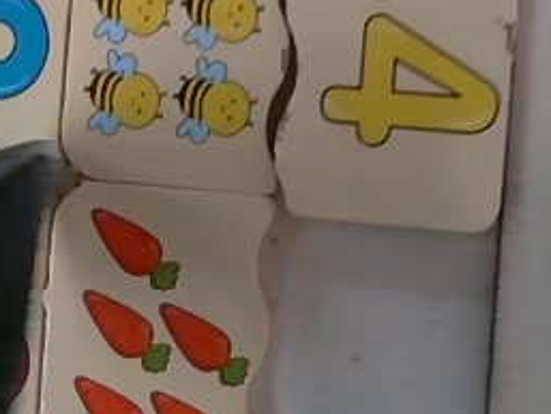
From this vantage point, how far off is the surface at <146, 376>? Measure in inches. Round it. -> around 4 in
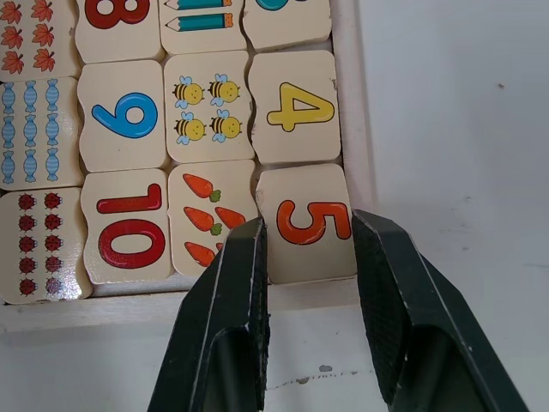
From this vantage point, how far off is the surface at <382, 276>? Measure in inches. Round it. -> around 3 in
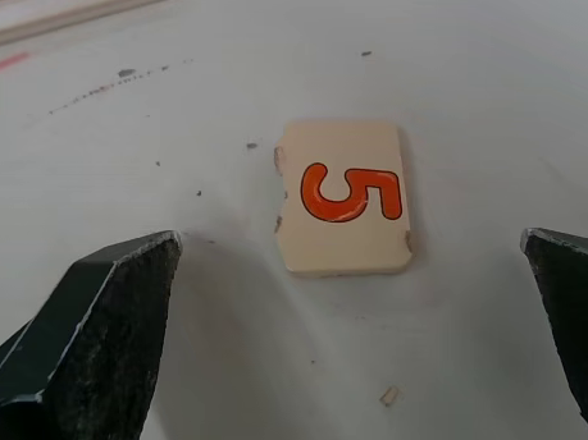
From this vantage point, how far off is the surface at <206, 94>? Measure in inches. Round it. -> around 5 in
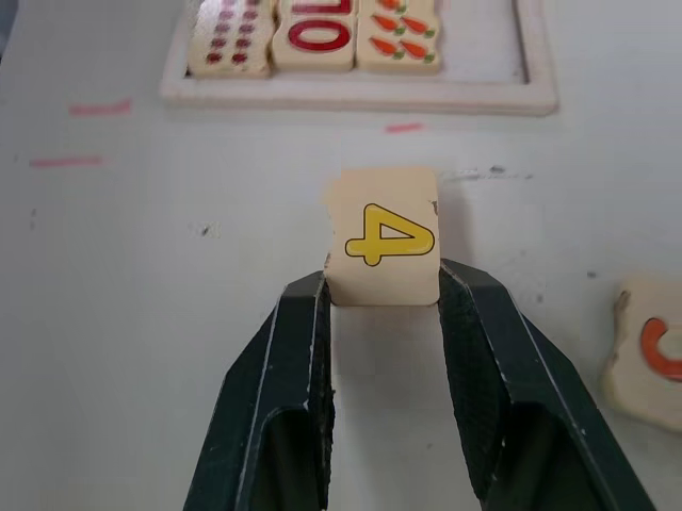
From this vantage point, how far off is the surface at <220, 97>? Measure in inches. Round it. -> around 5 in
